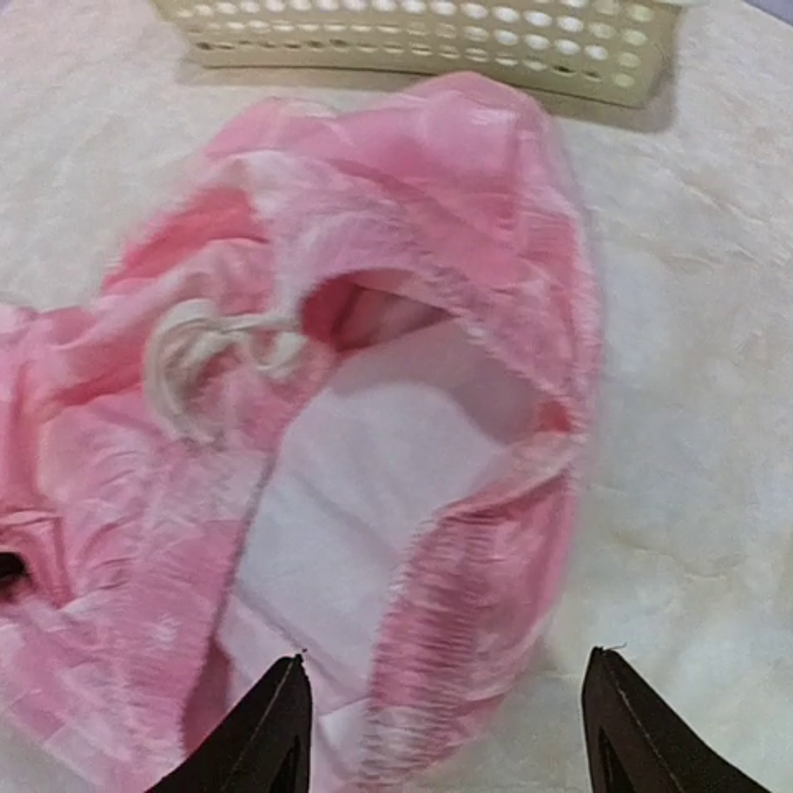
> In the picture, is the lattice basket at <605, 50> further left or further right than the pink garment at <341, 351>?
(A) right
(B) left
(A) right
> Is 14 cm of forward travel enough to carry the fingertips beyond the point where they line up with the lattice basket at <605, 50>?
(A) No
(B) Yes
(A) No
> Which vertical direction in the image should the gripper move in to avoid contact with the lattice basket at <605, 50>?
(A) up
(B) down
(B) down
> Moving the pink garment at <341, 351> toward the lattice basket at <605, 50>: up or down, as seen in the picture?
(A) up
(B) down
(A) up
